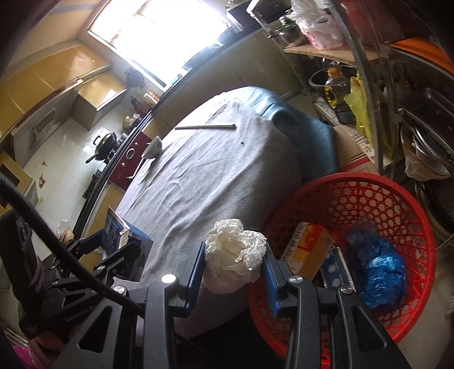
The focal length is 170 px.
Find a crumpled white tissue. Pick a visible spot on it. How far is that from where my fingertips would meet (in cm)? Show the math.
Where the fingertips would meet: pixel (231, 248), depth ~ 12.9 cm
Crumpled white tissue: pixel (236, 256), depth ~ 11.0 cm
Forward = object depth - fingertip depth = 11.0 - 12.9 = -1.9 cm
Right of the fingertips ~ 0.3 cm
Down from the fingertips ~ 0.0 cm
Distance = sqrt(forward**2 + right**2 + down**2) = sqrt((-1.9)**2 + 0.3**2 + 0.0**2) = 1.9 cm
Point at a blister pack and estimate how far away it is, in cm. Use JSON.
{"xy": [335, 269], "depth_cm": 19.9}
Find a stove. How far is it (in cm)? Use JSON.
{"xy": [126, 163], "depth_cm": 104.5}
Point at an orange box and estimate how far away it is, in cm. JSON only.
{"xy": [306, 250], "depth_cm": 21.0}
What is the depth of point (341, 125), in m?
0.645
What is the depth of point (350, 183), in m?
0.195
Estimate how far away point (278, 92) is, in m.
1.331
